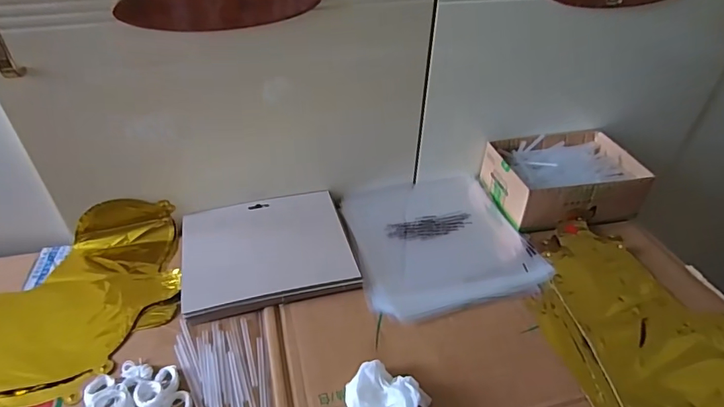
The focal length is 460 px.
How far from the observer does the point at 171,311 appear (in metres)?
0.501

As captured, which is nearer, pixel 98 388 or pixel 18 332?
pixel 98 388

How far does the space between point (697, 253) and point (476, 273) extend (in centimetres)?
95.8

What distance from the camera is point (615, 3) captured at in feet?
1.865

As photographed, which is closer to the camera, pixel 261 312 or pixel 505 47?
pixel 261 312

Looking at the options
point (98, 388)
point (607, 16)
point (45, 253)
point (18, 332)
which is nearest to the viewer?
point (98, 388)

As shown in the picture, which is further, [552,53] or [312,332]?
[552,53]

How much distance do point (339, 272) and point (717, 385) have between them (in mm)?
396

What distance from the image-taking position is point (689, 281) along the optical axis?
0.559m

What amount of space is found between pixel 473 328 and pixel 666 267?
273mm

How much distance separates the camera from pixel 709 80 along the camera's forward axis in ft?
2.272

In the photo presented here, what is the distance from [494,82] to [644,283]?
1.227 ft

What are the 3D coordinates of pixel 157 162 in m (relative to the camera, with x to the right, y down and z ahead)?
(-0.301, -0.061, 0.676)

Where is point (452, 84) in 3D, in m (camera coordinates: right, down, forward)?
(0.147, -0.192, 0.741)

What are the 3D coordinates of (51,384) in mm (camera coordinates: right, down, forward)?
(-297, 173, 438)

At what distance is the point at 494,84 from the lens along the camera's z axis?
2.445 feet

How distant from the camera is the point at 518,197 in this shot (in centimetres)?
59.3

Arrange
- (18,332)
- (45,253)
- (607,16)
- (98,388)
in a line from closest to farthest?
(98,388)
(18,332)
(45,253)
(607,16)

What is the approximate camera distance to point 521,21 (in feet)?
2.286

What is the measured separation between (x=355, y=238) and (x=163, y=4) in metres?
0.332

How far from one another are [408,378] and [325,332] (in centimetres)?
10.8

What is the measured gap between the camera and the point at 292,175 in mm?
722

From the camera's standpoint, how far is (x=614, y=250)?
577 mm
